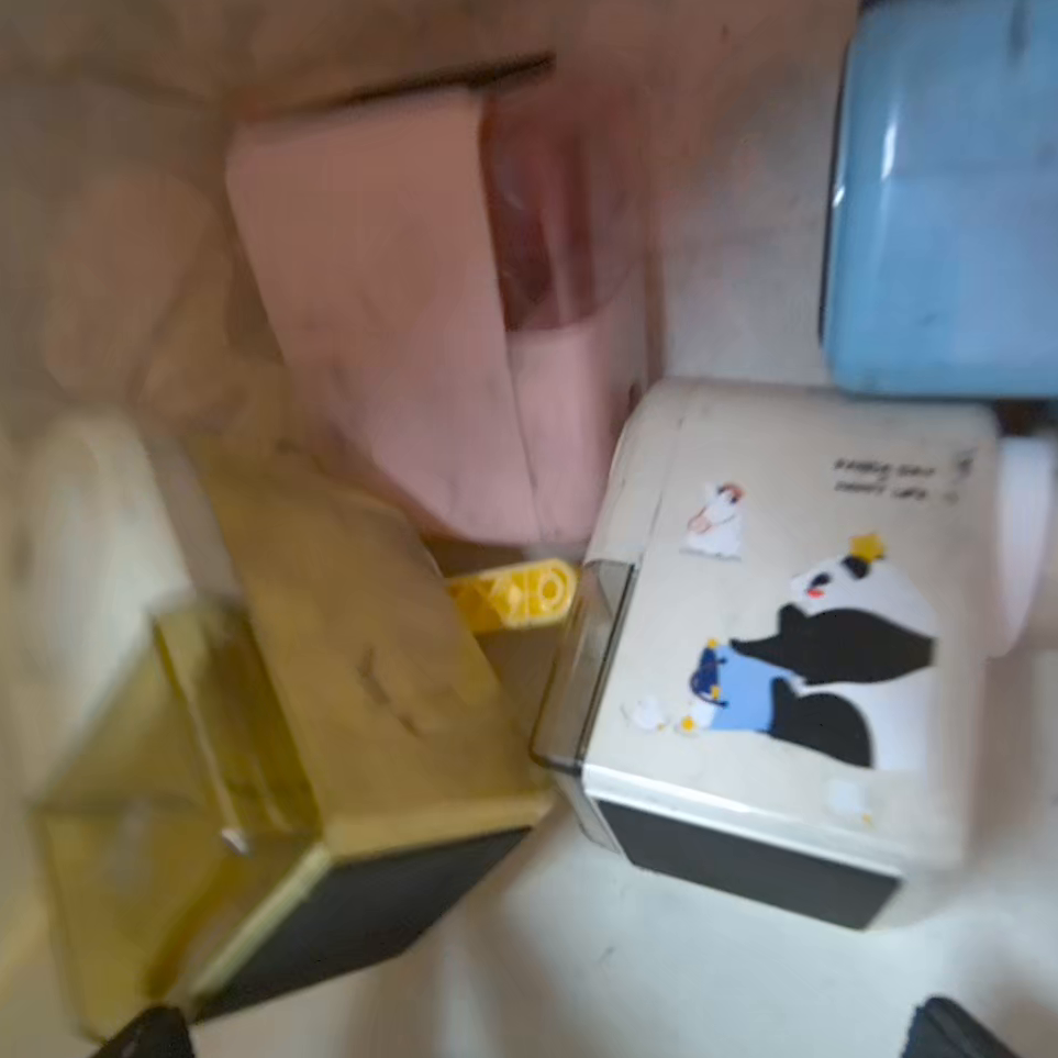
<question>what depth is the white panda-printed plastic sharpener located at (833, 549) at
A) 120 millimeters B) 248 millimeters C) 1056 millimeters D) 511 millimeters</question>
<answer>A</answer>
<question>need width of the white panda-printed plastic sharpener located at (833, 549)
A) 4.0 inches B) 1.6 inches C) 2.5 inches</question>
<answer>C</answer>
